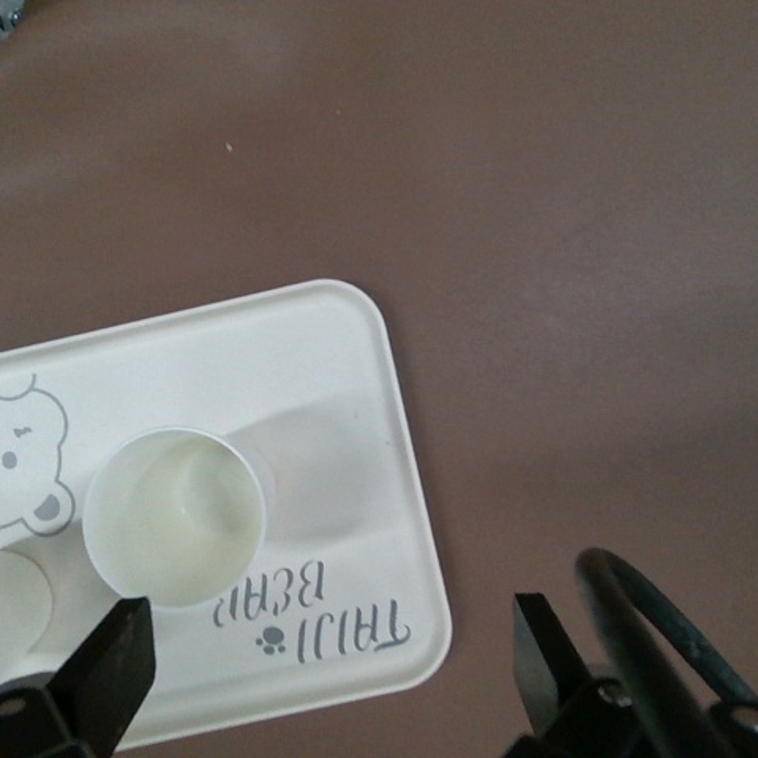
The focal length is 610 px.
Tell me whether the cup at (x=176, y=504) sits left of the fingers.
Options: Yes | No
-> Yes
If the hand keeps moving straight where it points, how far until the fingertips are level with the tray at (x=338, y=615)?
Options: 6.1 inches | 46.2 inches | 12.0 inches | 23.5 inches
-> 6.1 inches
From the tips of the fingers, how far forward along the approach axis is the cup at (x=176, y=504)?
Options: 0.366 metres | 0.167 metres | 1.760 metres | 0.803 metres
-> 0.167 metres
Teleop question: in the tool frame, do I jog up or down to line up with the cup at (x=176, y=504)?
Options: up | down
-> down
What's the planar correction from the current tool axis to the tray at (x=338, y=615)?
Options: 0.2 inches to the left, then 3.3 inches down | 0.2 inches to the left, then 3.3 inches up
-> 0.2 inches to the left, then 3.3 inches down
